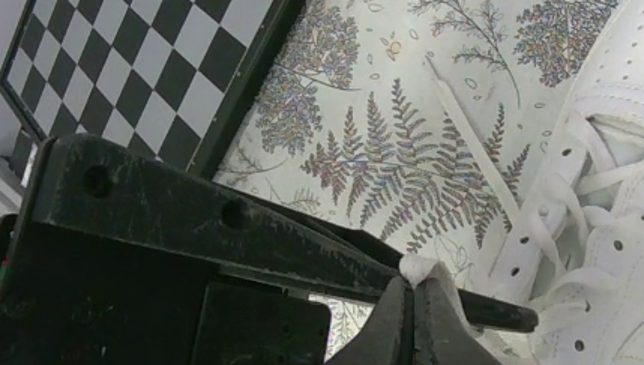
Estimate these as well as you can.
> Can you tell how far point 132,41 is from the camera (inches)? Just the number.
21.1
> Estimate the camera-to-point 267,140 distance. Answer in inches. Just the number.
18.0
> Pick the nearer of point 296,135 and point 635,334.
point 635,334
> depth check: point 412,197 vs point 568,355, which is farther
point 412,197
